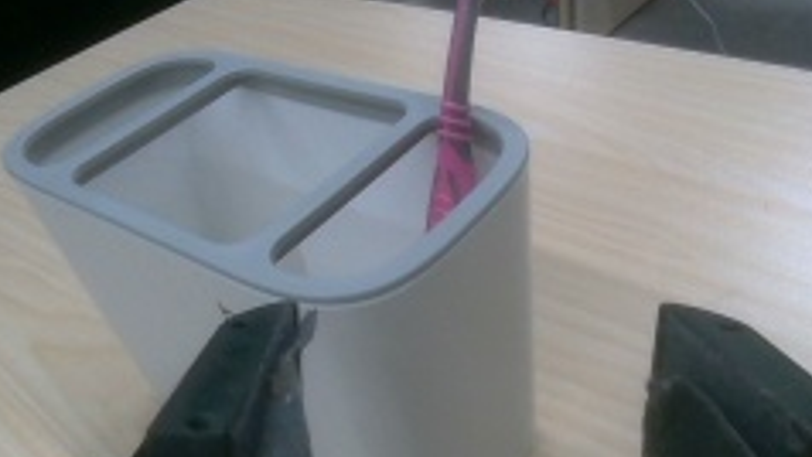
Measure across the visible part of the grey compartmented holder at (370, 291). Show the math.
Actual size ~ 16.8 cm
Edge pixels: (100, 86), (531, 398)
Size in the image = sqrt((531 - 100)**2 + (398 - 86)**2) = 532 px
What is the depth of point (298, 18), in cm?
55.3
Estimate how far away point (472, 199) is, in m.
0.161
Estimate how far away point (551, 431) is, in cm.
25.1
